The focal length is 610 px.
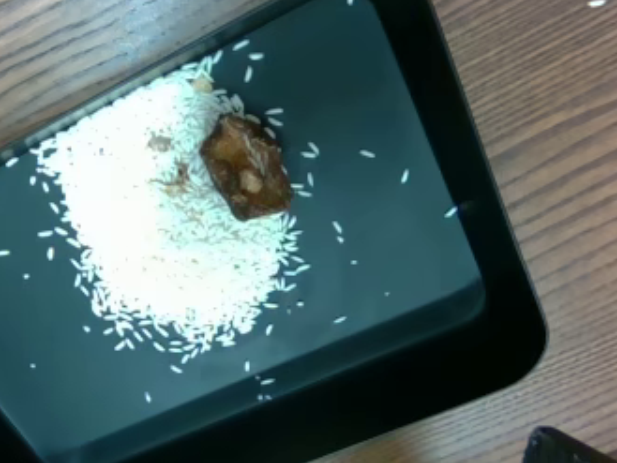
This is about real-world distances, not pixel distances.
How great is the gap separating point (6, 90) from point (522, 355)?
24.9cm

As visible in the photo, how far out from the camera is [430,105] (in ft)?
0.842

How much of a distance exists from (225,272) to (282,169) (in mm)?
62

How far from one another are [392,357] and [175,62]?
0.173 metres

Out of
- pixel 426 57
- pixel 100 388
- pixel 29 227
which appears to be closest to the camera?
pixel 426 57

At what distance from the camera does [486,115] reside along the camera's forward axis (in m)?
0.269

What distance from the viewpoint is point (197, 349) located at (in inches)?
11.64

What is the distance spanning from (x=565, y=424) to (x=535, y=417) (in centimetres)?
1.8

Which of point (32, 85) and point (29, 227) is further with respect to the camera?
point (29, 227)

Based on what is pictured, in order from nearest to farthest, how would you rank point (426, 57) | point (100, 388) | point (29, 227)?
point (426, 57) → point (29, 227) → point (100, 388)

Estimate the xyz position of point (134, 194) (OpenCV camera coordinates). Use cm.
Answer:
(-7.7, -1.6, 25.9)

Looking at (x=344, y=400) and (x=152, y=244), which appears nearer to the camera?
(x=152, y=244)

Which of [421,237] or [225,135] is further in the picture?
[421,237]

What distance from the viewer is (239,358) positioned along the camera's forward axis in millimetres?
300

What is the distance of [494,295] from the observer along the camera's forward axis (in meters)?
0.298

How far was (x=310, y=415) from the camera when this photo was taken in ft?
0.991

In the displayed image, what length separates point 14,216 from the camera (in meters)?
0.259

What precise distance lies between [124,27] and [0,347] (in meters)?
0.167

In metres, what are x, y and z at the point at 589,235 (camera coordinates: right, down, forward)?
(0.127, 0.002, 0.296)

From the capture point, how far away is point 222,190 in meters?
0.246

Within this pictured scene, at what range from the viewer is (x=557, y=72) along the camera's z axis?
0.872ft

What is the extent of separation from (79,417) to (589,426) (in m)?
0.268

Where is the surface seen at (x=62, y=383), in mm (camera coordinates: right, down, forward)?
(-125, 78, 295)
